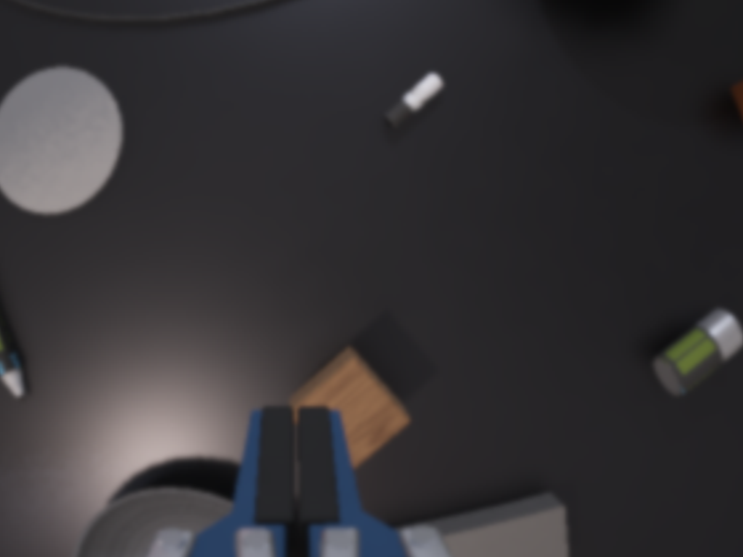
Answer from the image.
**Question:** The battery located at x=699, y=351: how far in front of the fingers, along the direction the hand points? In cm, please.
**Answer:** Depth-wise, along the approach, the battery located at x=699, y=351 lies in front of the fingers by 18.5 cm.

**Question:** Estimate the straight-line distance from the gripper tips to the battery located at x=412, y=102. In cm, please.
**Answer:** The gap from the gripper tips to the battery located at x=412, y=102 is around 28.7 cm.

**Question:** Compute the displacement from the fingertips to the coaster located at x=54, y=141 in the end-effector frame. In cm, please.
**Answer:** Using the gripper's own axes, the move from the fingertips to the coaster is 16.4 cm to the left, 2.2 cm up and 28.1 cm forward.

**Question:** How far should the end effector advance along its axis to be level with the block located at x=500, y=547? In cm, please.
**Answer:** Along the gripper's pointing direction, the block located at x=500, y=547 lies ahead of the fingertips by 14.7 cm.

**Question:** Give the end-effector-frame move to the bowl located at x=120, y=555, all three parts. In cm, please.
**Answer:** Getting the fingertips onto the bowl located at x=120, y=555 requires moving 12.4 cm to the left, 24.1 cm down and 16.8 cm forward.

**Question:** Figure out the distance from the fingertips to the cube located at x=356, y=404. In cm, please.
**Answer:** The distance separating the cube located at x=356, y=404 from the fingertips is 20.5 cm.

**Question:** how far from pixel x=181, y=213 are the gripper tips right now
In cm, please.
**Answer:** Distance from the claw tips to pixel x=181, y=213 is estimated at 27.4 cm.

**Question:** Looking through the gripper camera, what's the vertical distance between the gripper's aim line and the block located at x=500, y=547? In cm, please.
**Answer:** The up/down move of the end effector in its own frame that lines it up with the block located at x=500, y=547 is 21.6 cm down.

